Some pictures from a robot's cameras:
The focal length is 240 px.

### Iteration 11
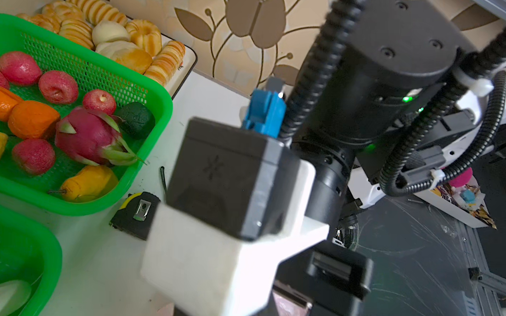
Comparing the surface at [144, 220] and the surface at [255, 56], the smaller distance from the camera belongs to the surface at [144, 220].
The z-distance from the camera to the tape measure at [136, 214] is 39.9 cm.
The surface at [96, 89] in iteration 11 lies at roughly 46.0 cm from the camera.
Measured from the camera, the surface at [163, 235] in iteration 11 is 6.1 cm away.

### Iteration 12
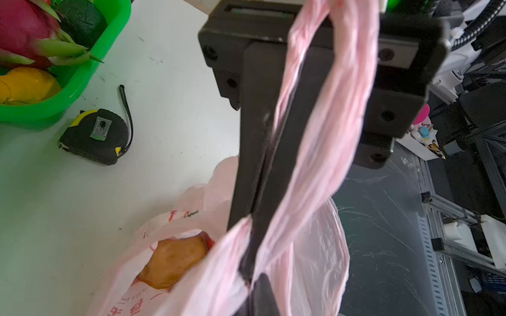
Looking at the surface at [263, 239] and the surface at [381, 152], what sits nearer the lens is the surface at [263, 239].

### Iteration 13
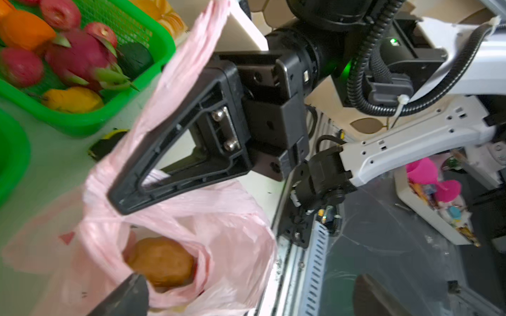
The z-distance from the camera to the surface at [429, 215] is 68.6 cm.

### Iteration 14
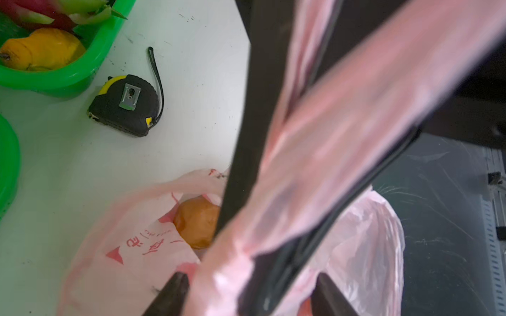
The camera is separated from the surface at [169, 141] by 33.7 cm.
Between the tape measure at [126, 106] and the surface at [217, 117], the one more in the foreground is the tape measure at [126, 106].
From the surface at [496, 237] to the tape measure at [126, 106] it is 79.4 cm.
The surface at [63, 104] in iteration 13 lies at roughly 32.0 cm from the camera.
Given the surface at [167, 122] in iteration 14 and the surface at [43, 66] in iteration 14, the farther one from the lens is the surface at [167, 122] in iteration 14.

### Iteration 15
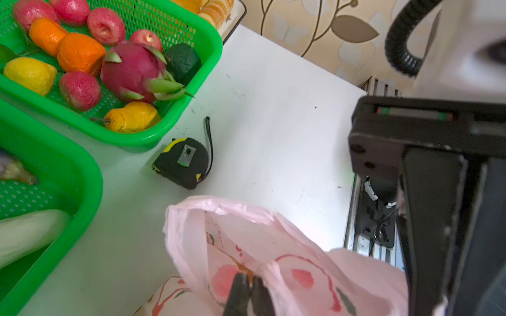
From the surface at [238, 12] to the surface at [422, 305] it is 64.3 cm.

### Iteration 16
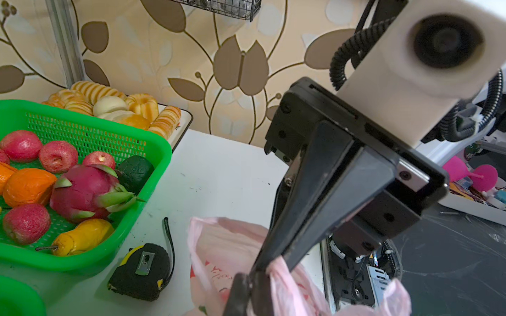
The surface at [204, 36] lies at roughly 59.5 cm from the camera.
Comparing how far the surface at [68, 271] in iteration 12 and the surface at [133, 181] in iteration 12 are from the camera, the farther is the surface at [133, 181] in iteration 12.
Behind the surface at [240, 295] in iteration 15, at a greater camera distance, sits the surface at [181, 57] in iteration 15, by 32.3 cm.
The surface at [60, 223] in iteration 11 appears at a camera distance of 38.3 cm.
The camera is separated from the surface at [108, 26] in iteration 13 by 46.2 cm.
